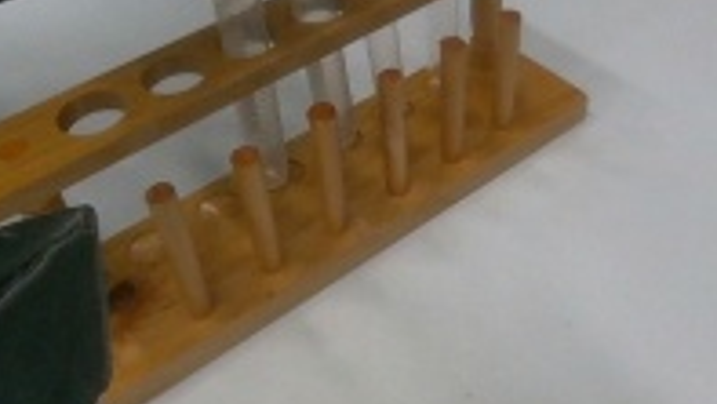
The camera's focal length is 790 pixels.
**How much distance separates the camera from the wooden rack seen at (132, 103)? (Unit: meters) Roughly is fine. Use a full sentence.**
Relative to the camera, the wooden rack seen at (132, 103) sits at a depth of 0.26 meters.

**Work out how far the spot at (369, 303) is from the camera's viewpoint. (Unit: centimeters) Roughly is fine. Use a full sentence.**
From the viewpoint of this photo, the spot at (369, 303) is 30 centimeters away.

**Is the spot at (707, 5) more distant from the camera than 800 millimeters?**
No

